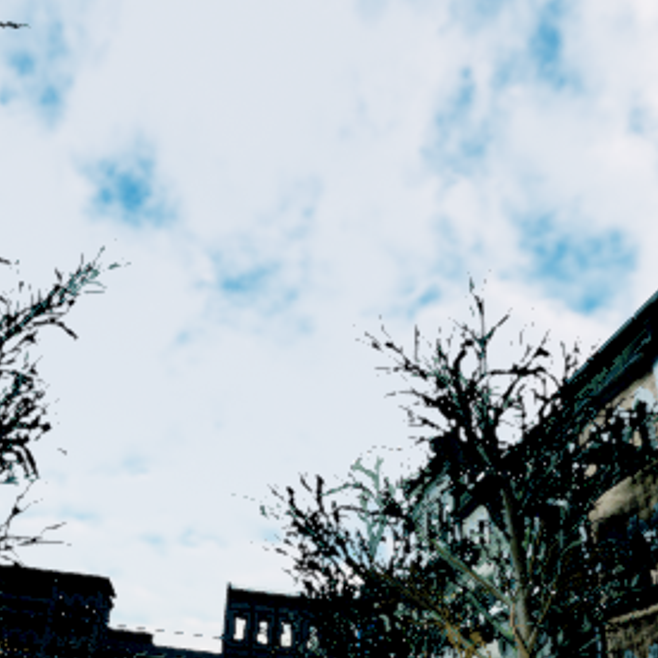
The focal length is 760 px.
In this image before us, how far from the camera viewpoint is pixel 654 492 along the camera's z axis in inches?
657

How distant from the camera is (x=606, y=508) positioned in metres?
18.4

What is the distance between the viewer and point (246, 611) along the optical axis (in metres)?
51.9

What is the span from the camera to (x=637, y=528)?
56.0 ft

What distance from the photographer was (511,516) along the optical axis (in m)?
12.9

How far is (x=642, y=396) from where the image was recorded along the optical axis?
1749 centimetres

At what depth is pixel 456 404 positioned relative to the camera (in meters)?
12.9

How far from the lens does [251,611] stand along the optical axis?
52.0 m

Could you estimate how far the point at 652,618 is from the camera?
16245 millimetres
